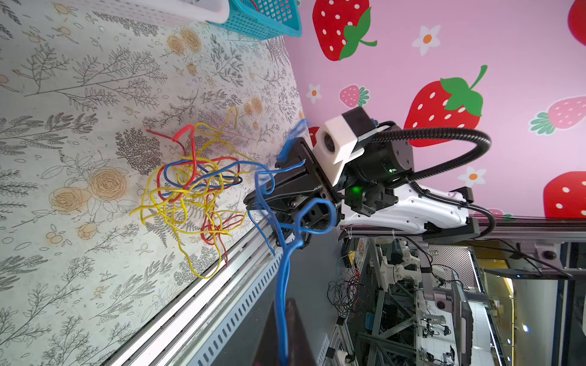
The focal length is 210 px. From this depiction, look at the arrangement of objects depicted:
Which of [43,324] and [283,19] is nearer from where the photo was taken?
[43,324]

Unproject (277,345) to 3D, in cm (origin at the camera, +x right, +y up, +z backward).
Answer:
(-0.2, -4.6, -6.6)

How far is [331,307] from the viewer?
737 millimetres

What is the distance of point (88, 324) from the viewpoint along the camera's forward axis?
9.35 inches

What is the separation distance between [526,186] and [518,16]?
1.263ft

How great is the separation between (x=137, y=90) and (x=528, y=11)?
78.5 centimetres

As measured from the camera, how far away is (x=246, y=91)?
0.49 metres

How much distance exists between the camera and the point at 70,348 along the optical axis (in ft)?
0.74

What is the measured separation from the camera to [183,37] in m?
0.37

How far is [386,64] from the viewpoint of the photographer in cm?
60.0

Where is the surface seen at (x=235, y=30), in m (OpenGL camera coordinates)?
(-0.112, 0.343, -0.466)

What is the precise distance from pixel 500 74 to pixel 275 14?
0.57 metres

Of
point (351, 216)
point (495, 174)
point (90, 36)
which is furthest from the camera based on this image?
point (495, 174)

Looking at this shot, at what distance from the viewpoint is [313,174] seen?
0.24 meters

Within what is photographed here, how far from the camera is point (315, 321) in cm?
63.7

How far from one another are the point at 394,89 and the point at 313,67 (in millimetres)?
274

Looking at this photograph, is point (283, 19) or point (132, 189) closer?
point (132, 189)

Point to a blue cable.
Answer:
(282, 285)
